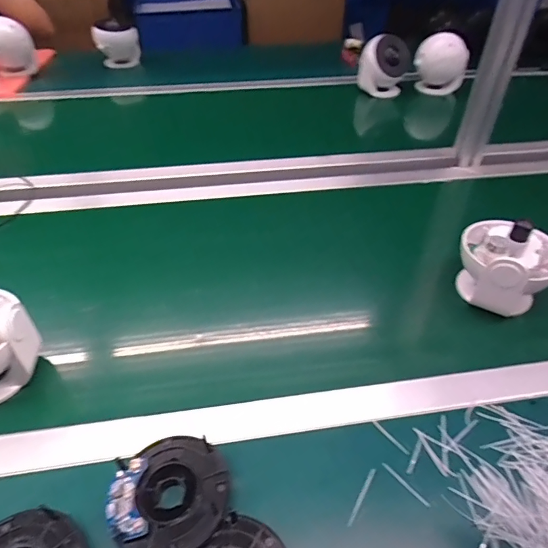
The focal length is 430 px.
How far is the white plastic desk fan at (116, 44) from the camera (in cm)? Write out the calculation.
Endpoints: (92, 38), (139, 38)
Real span ≈ 13.6 cm
Apparent span = 139 - 92 = 47 px
Depth = focal length × real span / apparent span = 430 × 13.6 / 47 = 124.4 cm
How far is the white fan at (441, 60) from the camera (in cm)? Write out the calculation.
Endpoints: (441, 32), (441, 95)
Real span ≈ 15.8 cm
Apparent span = 95 - 32 = 63 px
Depth = focal length × real span / apparent span = 430 × 15.8 / 63 = 107.8 cm
